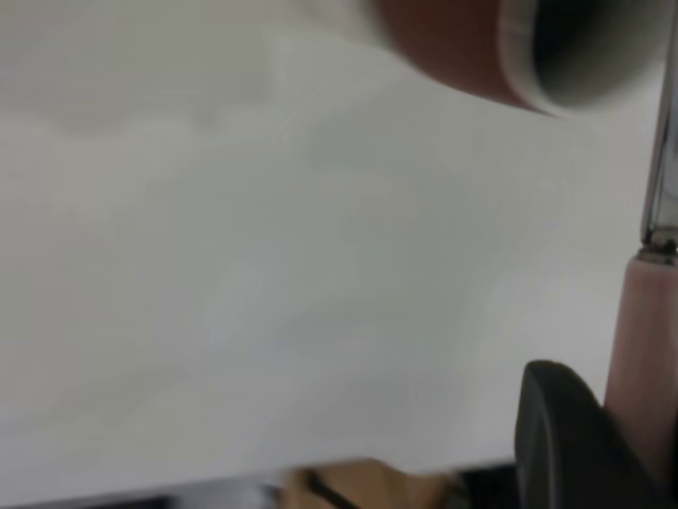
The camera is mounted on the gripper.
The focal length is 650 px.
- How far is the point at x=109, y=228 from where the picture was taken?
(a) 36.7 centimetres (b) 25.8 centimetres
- (b) 25.8 centimetres
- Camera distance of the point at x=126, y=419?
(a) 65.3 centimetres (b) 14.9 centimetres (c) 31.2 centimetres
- (c) 31.2 centimetres
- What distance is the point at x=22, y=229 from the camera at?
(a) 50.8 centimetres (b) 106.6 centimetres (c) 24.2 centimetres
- (c) 24.2 centimetres
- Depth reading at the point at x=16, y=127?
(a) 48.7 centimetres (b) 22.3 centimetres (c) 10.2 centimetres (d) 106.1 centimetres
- (b) 22.3 centimetres
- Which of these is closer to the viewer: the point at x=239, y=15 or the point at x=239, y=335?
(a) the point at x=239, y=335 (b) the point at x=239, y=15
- (b) the point at x=239, y=15
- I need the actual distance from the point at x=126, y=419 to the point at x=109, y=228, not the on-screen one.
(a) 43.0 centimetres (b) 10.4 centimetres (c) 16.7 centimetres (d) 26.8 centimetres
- (b) 10.4 centimetres
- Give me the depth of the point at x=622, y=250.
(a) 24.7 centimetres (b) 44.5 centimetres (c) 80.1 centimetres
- (b) 44.5 centimetres
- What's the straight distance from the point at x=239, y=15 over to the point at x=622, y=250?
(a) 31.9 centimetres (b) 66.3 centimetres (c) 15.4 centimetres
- (a) 31.9 centimetres
